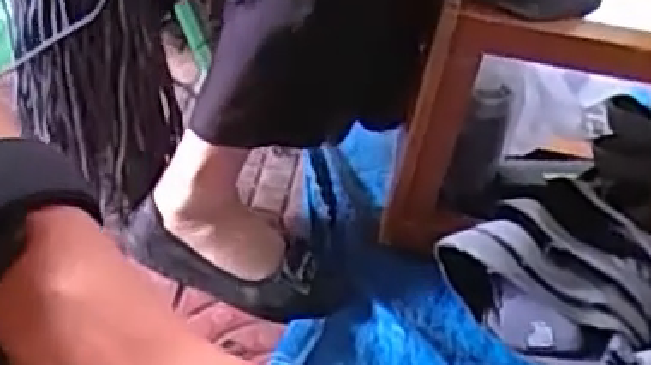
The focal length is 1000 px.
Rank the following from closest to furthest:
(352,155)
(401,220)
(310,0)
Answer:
(310,0)
(401,220)
(352,155)

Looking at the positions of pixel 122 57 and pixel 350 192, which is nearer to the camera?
pixel 122 57

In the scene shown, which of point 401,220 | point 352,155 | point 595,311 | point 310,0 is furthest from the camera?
point 352,155

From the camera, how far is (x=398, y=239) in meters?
1.110

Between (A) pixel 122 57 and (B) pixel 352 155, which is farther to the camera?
(B) pixel 352 155

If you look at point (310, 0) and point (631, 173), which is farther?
point (631, 173)

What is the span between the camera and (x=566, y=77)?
3.846ft

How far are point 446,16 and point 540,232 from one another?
0.233 metres

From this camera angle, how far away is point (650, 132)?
42.22 inches

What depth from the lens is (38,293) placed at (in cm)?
21.4

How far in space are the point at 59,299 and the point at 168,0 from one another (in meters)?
0.738

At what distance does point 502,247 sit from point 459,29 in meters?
0.205

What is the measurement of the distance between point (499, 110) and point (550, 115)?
92mm

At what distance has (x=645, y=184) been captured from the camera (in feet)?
3.621

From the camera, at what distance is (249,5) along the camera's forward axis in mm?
837

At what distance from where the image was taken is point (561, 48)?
35.29 inches

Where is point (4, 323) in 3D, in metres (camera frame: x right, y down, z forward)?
(-0.073, 0.032, 0.224)

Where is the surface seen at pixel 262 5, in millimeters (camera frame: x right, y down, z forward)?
(-52, -148, 832)

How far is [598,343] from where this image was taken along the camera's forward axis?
952 mm

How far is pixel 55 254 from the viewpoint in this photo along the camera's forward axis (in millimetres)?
218

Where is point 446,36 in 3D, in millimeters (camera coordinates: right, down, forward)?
(110, -133, 923)

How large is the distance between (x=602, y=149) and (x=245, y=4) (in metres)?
0.473

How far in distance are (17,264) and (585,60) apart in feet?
2.484
